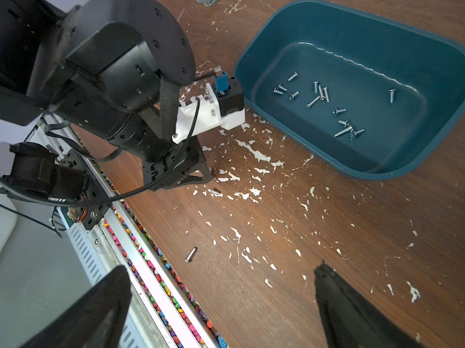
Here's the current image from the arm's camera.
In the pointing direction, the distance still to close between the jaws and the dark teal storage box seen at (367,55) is 24.9 cm.
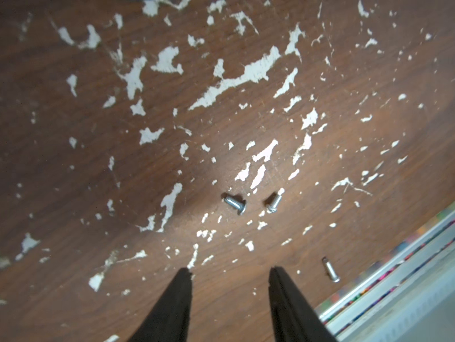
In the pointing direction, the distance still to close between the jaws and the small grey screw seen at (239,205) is 4.9 cm.
